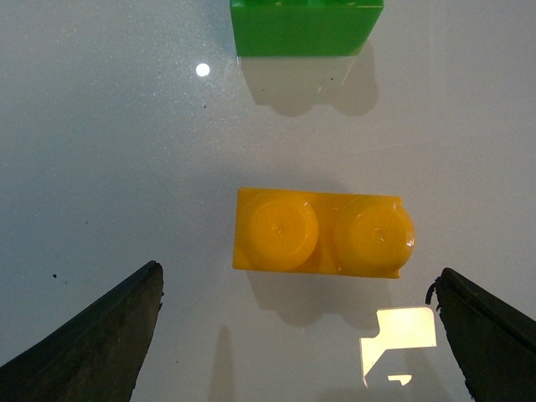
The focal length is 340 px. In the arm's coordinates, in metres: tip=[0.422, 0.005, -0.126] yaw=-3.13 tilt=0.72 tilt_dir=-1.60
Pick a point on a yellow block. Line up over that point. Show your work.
Yellow block: pixel (322, 233)
Spot straight below the gripper: (296, 275)
Error right in the image: about 0.010 m
Error up in the image: about 0.014 m
Image right, in the arm's axes = (cos(yaw), sin(yaw)) = (cos(-3.13), sin(-3.13)) = (-1.000, -0.012)
Image up, in the arm's axes = (-sin(yaw), cos(yaw)) = (0.012, -1.000)
Move = error right * image right + error up * image up = 0.010 * (-1.000, -0.012) + 0.014 * (0.012, -1.000) = (-0.010, -0.014) m
Target = tip + move = (0.422, 0.005) + (-0.010, -0.014) = (0.412, -0.009) m
Length of the move = sqrt((-0.010)^2 + (-0.014)^2) = 0.017 m
Lined up before moving (within 0.02 m)? 0.017 < 0.02, so yes
